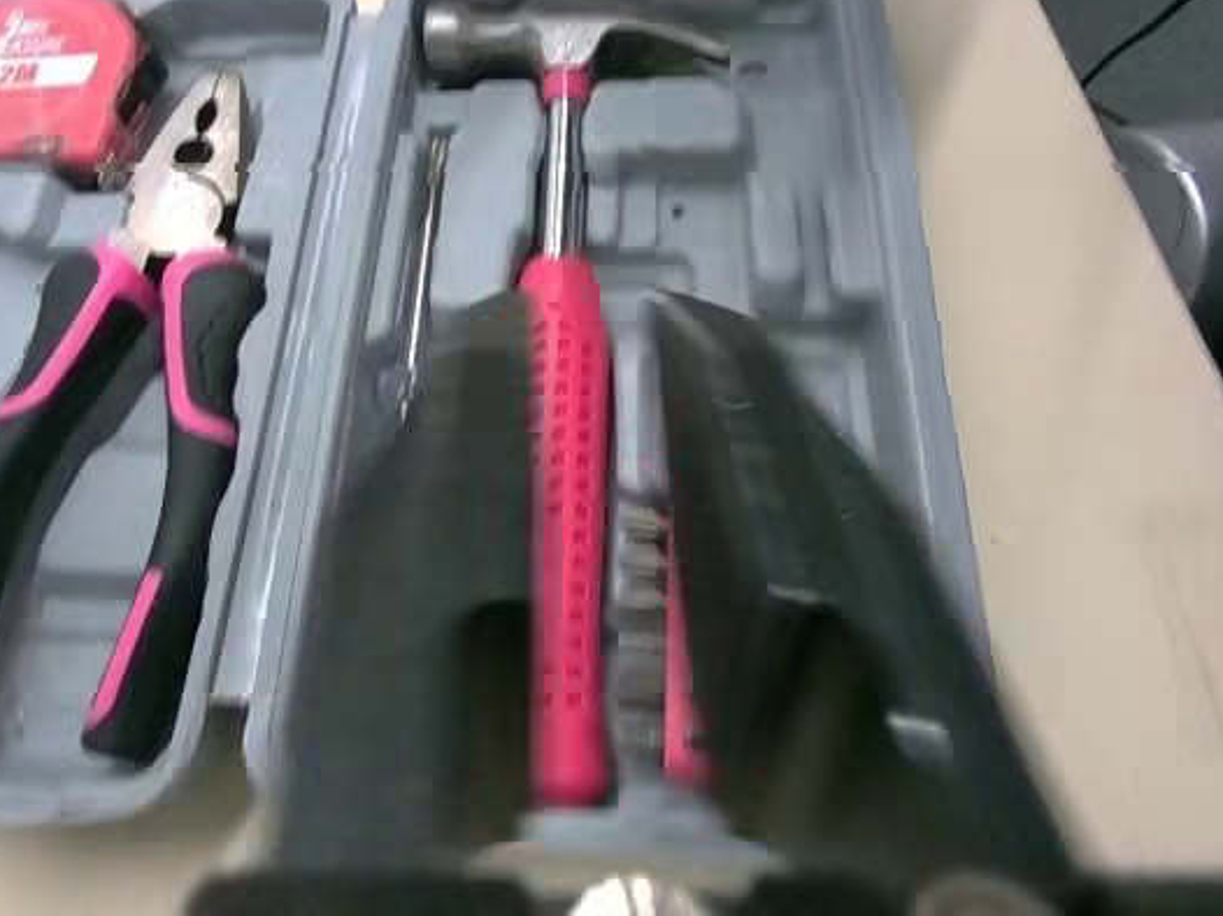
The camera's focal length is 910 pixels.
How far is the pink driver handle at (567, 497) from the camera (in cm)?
16.0
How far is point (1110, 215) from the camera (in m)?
0.186
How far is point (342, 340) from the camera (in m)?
0.176
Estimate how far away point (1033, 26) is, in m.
0.213
